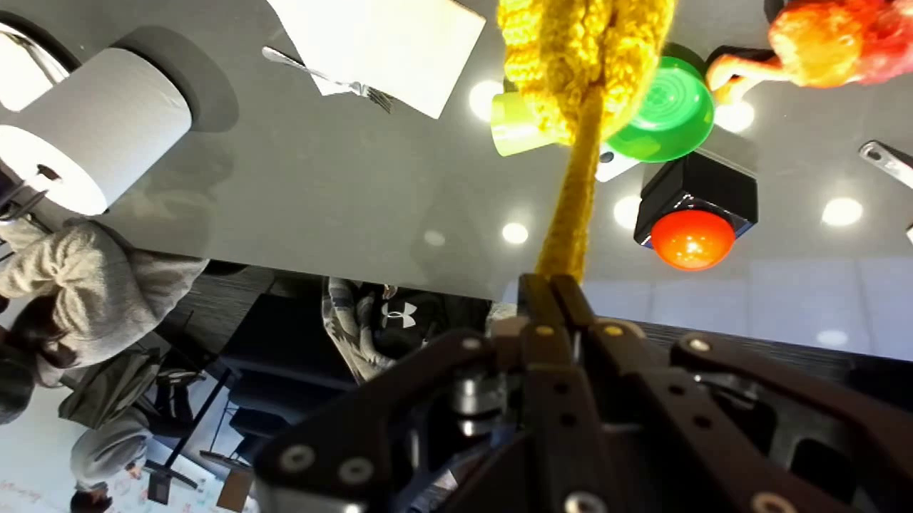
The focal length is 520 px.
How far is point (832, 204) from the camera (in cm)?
62.6
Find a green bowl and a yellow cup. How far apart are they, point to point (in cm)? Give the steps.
Green bowl: at (670, 114), depth ≈ 59.7 cm
Yellow cup: at (518, 125), depth ≈ 60.2 cm
Difference in the image plane ≈ 17.3 cm
Depth difference = 60.2 - 59.7 = 0.5 cm
Total distance = √(difference in the image plane² + depth difference²) = √(17.3² + 0.5²) = 17.3 cm
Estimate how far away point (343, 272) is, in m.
1.140
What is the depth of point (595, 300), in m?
0.915
